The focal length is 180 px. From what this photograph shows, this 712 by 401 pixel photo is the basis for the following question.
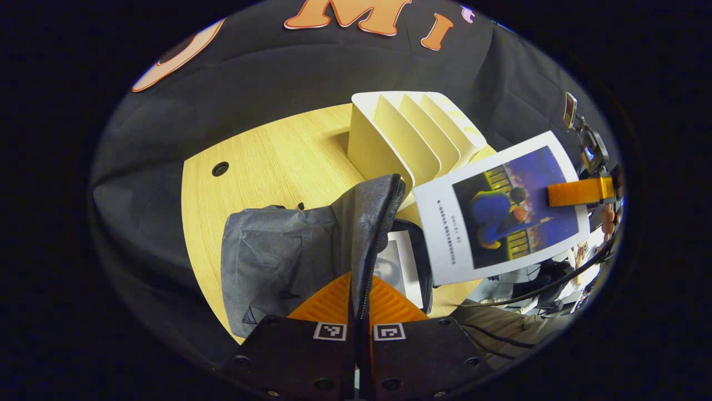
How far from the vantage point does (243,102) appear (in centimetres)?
34.9

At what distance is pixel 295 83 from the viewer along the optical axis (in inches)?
15.41

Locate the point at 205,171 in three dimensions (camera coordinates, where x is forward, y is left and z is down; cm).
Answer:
(35.8, 41.5, -10.3)

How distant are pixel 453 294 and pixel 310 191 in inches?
16.34

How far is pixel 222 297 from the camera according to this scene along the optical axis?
227 mm

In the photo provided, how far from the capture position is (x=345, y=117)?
53.8 cm

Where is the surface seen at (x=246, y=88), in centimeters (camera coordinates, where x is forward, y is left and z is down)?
(31.5, 29.3, -35.7)

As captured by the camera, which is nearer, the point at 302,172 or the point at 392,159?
the point at 392,159

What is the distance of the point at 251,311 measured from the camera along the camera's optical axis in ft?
0.69

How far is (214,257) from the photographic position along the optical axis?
0.874ft

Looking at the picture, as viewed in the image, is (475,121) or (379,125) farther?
(475,121)

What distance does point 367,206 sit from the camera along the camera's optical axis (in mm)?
130

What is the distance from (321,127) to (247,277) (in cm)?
49.0

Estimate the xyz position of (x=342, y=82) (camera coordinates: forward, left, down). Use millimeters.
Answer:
(477, 42, -472)

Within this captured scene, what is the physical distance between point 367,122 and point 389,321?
0.33 metres

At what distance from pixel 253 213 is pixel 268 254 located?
0.303 feet

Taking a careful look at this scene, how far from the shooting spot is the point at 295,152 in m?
0.43

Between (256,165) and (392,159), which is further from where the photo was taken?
(256,165)

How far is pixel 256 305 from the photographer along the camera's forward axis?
222mm

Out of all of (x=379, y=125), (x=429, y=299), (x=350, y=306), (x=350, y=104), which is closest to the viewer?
(x=350, y=306)

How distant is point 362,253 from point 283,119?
570 mm

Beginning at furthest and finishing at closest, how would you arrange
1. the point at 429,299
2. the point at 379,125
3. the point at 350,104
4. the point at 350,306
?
the point at 350,104, the point at 379,125, the point at 429,299, the point at 350,306

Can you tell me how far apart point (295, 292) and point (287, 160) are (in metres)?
0.34
